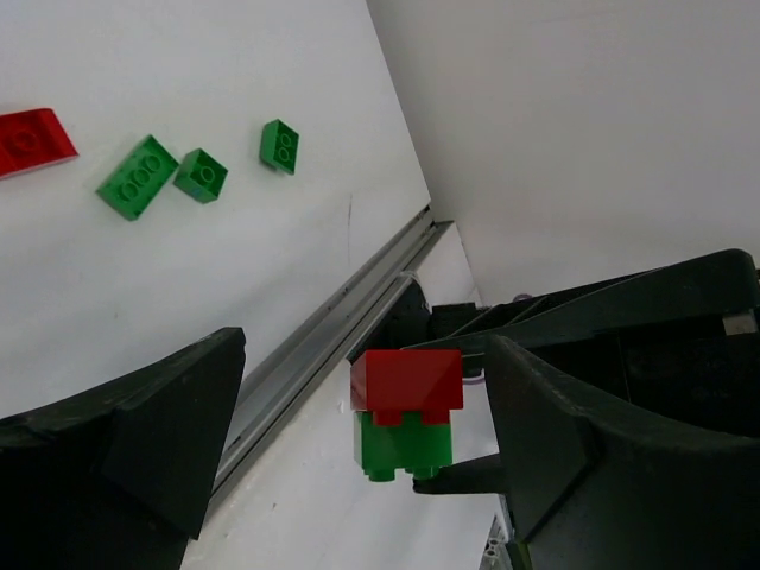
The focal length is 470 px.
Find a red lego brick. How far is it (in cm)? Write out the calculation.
Position in the image: (36, 141)
Opposite edges: (27, 111), (39, 166)
Apparent span = √((39 − 27)² + (166 − 111)²) = 56 px
True span ≈ 3.5 cm
Distance = focal length × true span ÷ apparent span = 470 × 3.5 ÷ 56 = 29.4 cm
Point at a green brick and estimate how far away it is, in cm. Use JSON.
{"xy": [138, 178], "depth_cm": 35.0}
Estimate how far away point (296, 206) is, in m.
0.503
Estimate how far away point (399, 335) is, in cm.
60.4
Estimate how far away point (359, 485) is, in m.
0.543
